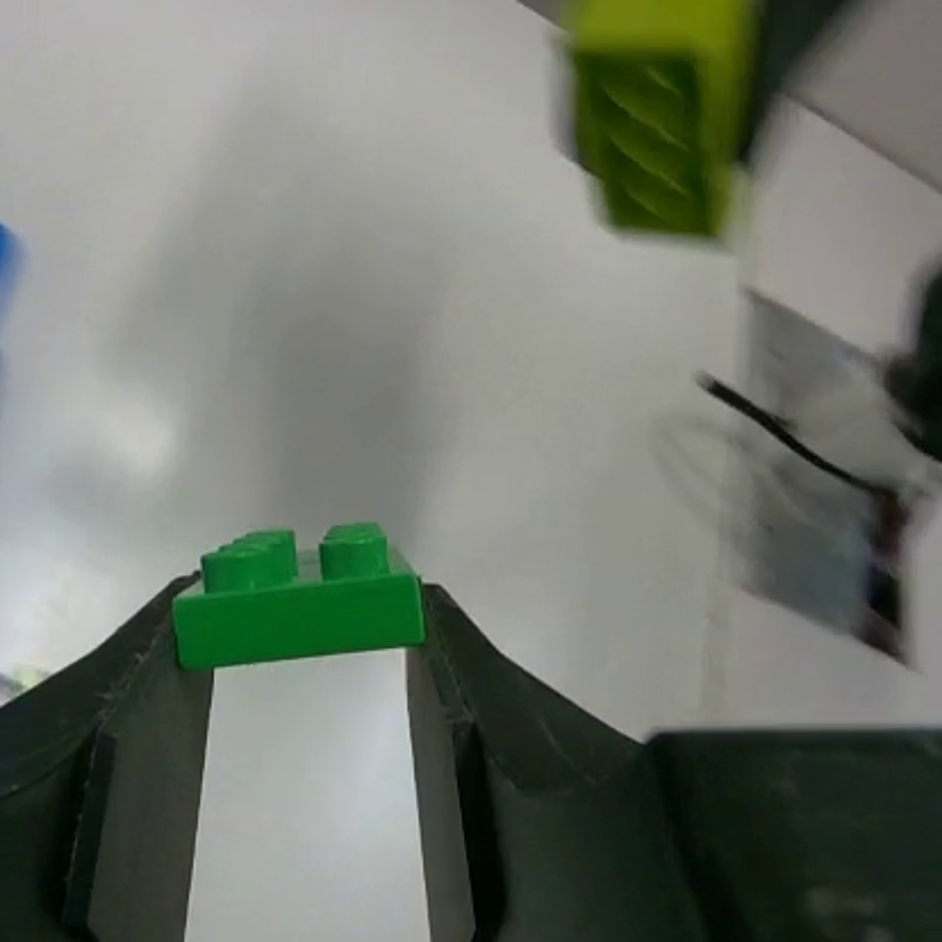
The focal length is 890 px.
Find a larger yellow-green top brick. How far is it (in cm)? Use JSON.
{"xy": [663, 39], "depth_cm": 17.4}
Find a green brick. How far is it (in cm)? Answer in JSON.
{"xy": [267, 601], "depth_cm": 11.1}
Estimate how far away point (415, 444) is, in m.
0.423
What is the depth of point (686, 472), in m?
0.486
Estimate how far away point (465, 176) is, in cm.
49.6
